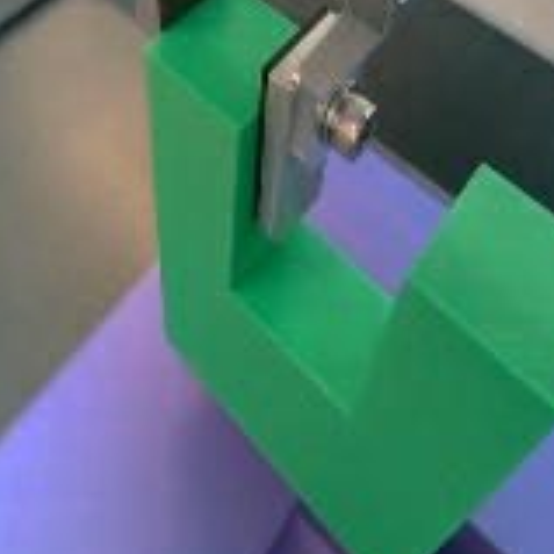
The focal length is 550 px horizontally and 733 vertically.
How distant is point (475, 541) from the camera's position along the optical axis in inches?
8.47

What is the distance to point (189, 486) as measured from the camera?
204 millimetres

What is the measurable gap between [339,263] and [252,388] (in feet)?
0.135

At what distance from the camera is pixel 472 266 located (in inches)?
4.43

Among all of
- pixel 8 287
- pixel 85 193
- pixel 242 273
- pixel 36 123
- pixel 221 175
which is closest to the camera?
pixel 221 175

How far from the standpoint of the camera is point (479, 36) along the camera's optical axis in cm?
31.1

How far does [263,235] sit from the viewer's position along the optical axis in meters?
0.158

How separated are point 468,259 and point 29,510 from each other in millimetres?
167

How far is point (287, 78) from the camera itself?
117 mm

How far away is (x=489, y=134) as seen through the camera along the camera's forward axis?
32.8 centimetres

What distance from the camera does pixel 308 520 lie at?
0.731ft

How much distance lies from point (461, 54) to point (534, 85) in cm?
4.0

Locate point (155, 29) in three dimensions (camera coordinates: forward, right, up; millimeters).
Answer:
(136, -31, 48)

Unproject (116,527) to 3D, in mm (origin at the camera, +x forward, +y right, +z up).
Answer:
(194, -59, -69)

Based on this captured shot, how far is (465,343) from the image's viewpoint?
108 mm

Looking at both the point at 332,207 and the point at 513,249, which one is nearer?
the point at 513,249

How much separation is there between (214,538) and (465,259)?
5.02 inches

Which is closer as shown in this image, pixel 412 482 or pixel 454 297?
pixel 454 297

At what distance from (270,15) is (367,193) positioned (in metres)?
0.146

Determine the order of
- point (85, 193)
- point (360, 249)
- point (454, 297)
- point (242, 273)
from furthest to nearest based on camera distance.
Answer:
point (85, 193) → point (360, 249) → point (242, 273) → point (454, 297)

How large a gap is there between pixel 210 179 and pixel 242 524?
0.108 meters

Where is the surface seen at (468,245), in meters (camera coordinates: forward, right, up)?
(0.115, 0.038, 0.005)

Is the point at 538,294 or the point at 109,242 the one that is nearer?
the point at 538,294
